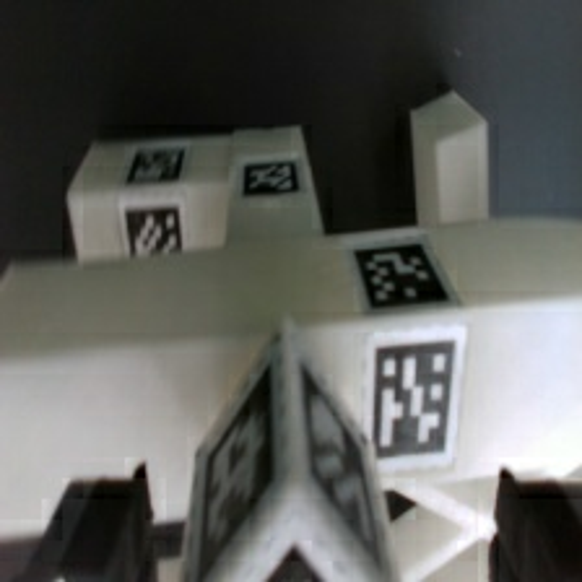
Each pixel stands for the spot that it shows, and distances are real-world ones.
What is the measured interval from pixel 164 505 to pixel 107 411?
1.9 centimetres

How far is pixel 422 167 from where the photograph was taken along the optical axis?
181 mm

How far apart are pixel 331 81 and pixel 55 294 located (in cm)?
11.9

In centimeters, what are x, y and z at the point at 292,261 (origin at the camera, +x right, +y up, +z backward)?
(-0.1, 0.4, -11.1)

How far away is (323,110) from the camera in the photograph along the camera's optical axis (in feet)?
0.598

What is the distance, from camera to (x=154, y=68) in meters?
0.171

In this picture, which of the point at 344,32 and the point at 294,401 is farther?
the point at 344,32

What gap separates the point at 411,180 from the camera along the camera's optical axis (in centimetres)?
19.5

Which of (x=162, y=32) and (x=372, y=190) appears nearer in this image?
(x=162, y=32)

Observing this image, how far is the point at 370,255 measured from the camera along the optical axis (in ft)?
0.364

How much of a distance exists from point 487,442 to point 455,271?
0.026m

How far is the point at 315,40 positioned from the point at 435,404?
0.108 m

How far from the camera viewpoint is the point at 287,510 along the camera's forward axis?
0.199 ft

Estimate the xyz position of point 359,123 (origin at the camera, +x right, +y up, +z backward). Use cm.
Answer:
(2.9, 4.1, -18.5)

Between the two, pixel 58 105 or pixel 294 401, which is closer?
pixel 294 401

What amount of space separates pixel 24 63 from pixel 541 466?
0.199m

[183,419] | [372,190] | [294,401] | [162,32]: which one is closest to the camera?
[294,401]

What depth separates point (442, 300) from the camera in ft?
0.324

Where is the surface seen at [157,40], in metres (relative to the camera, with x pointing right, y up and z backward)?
(-0.056, 0.056, -0.168)

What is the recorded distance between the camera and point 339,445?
0.259 feet

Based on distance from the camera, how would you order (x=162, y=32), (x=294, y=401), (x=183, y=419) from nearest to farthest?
(x=294, y=401), (x=183, y=419), (x=162, y=32)

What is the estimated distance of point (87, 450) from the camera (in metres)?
0.096

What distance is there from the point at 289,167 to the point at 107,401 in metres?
0.082
